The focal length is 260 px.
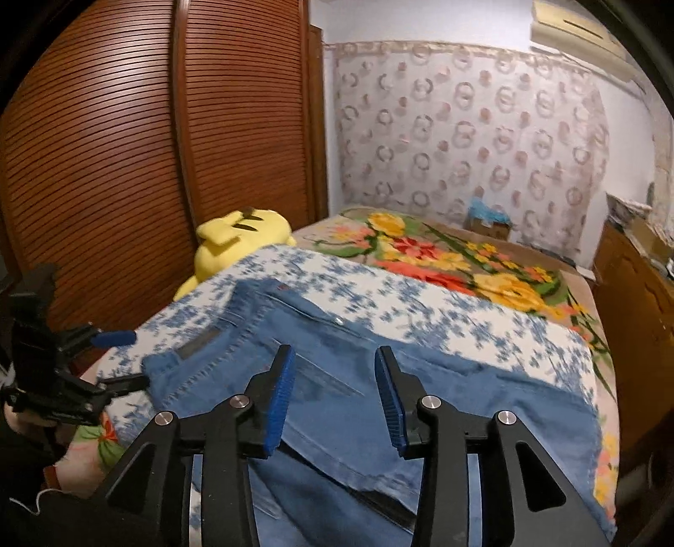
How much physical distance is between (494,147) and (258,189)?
64.48 inches

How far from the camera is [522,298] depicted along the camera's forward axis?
80.5 centimetres

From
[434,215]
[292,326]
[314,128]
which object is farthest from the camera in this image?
[434,215]

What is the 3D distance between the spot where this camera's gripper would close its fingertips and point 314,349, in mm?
165

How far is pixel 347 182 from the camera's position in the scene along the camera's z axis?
2.215m

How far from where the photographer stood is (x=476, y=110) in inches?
53.03

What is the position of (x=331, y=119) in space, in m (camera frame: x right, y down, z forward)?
(-0.003, -1.453, 1.888)

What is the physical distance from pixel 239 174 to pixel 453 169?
154.6 cm

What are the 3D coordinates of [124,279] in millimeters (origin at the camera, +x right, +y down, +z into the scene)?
(-696, -44, 695)

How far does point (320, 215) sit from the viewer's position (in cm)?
152.6

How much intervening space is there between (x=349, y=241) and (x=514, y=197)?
4.648ft

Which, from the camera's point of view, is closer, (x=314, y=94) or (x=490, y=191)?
(x=314, y=94)

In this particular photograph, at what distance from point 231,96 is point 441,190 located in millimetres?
1621

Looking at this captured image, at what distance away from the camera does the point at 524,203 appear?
4.894ft

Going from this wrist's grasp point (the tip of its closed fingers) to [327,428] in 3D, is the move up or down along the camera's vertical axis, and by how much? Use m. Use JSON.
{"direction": "down", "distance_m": 0.085}

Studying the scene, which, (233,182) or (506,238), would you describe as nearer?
(233,182)

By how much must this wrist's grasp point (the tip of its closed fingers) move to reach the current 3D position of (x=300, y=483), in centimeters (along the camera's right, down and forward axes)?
(-2.6, 11.8, 4.4)

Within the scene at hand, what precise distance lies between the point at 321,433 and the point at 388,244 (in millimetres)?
1018

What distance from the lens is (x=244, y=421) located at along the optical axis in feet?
0.228

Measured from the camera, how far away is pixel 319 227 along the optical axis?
1.213 metres

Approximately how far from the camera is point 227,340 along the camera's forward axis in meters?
0.304

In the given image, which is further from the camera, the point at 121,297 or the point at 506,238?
the point at 506,238

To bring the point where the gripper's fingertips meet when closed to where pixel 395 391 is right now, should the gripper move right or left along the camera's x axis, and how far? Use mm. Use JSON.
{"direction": "right", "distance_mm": 21}

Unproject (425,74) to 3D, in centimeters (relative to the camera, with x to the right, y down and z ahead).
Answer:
(68.6, -160.0, 136.6)

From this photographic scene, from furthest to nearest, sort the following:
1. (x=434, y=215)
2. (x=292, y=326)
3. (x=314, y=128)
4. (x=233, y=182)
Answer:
(x=434, y=215)
(x=314, y=128)
(x=233, y=182)
(x=292, y=326)

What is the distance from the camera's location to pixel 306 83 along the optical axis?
3.318 ft

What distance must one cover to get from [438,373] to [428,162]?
6.383ft
